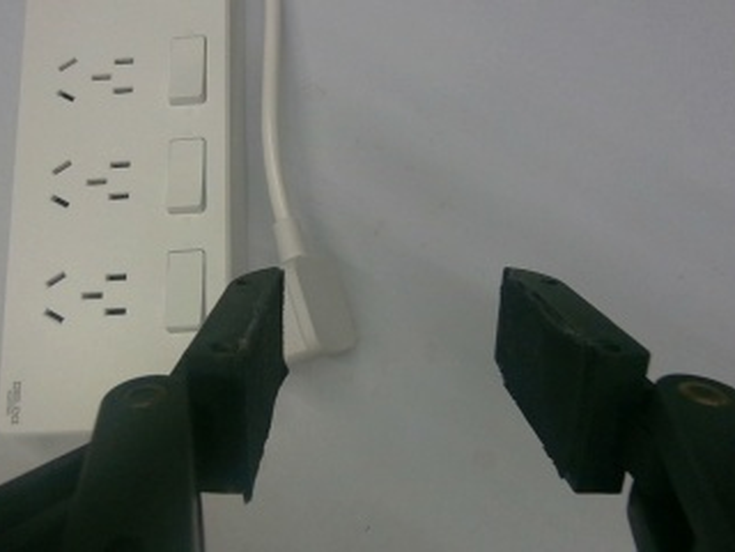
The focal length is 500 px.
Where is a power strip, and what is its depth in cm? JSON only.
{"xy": [129, 198], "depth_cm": 18.9}
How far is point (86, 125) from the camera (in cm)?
19.6
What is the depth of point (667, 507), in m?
0.06
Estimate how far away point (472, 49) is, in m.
0.22
